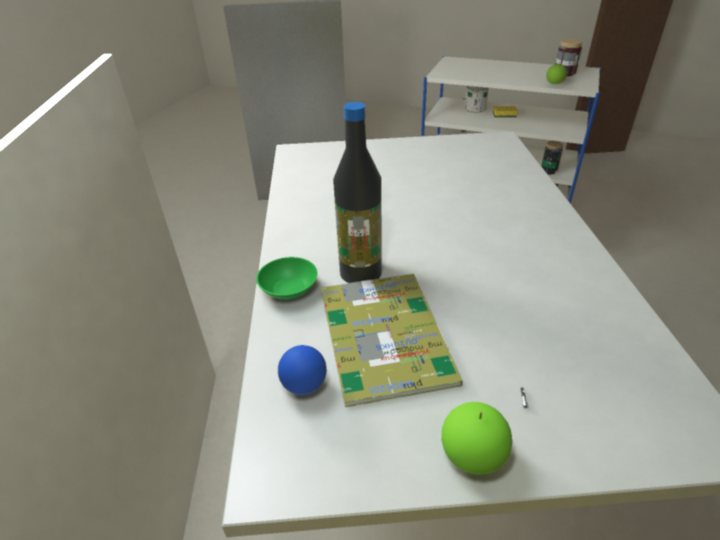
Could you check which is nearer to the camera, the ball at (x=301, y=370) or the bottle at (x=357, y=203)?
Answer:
ball
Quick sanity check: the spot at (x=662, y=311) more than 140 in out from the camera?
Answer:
no
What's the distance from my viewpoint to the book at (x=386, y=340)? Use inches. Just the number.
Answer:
29.2
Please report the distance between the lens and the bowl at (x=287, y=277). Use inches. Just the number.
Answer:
34.6
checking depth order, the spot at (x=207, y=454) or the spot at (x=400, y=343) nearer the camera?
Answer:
spot at (x=400, y=343)
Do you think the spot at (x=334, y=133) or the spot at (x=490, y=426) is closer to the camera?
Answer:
spot at (x=490, y=426)
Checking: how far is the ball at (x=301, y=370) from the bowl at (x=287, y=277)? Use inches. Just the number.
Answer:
10.6
